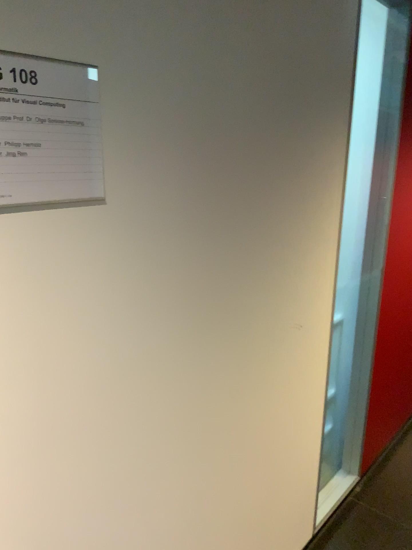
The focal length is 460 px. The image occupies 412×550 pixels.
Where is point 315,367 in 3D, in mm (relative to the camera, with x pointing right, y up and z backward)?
(388, -345, -1605)

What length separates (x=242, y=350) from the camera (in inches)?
48.1

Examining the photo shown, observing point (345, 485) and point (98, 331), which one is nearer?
point (98, 331)

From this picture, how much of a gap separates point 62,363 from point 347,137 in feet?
3.80

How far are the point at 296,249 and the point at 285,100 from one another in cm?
42

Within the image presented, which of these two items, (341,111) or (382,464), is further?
(382,464)

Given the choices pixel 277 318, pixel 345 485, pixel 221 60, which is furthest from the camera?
pixel 345 485

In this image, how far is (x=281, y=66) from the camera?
1.15m

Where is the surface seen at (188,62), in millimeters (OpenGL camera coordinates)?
(-32, 402, -890)

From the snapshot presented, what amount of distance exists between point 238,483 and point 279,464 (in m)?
0.24

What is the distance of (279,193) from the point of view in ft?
4.05

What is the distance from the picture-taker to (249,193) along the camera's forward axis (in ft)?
3.71

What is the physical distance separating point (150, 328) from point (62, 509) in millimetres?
370

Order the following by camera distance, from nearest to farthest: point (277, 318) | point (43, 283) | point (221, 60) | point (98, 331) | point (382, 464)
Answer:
point (43, 283) → point (98, 331) → point (221, 60) → point (277, 318) → point (382, 464)

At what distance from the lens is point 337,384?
2.12m

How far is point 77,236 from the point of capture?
0.77m

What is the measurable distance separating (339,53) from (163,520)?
1329mm

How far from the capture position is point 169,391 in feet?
3.37

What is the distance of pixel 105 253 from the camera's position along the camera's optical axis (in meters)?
0.83

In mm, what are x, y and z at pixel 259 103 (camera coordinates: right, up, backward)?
(131, 399, -1100)

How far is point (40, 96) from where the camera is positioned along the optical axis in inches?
26.8

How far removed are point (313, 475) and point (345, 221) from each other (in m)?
1.03

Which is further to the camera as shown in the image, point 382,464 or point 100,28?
point 382,464
